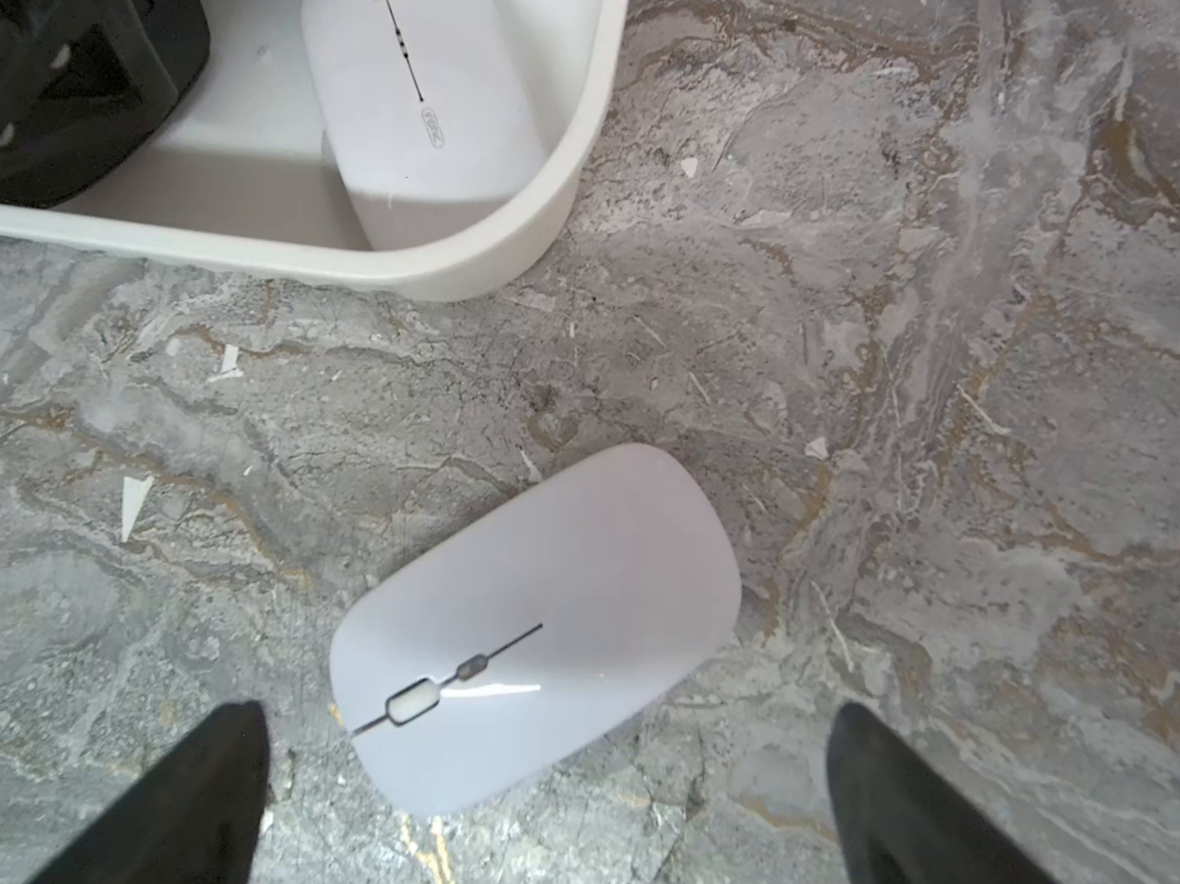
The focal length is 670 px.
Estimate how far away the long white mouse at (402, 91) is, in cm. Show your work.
Real size ≈ 5.6 cm
Opposite edges: (323, 120), (510, 54)
Size in pixels = sqrt((510 - 323)^2 + (120 - 54)^2) = 198 px
Depth = focal length * real size / size in pixels = 670 * 5.6 / 198 = 18.9 cm
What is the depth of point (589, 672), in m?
0.165
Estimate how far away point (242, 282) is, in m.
0.217
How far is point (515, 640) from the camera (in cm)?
16.7
